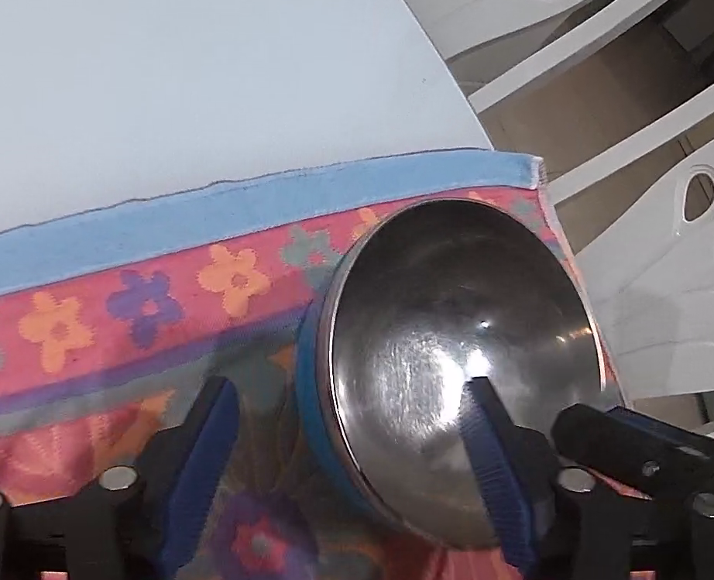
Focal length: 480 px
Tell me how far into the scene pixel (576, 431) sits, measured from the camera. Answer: 14.1 cm
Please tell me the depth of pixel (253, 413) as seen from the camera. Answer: 17.4 cm
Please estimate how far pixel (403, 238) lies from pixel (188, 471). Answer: 10.4 cm
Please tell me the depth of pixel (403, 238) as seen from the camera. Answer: 15.9 cm
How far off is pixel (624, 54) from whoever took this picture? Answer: 269.0 cm
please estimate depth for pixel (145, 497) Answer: 7.4 cm
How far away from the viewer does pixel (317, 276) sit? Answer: 20.6 cm
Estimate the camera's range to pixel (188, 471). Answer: 8.4 cm
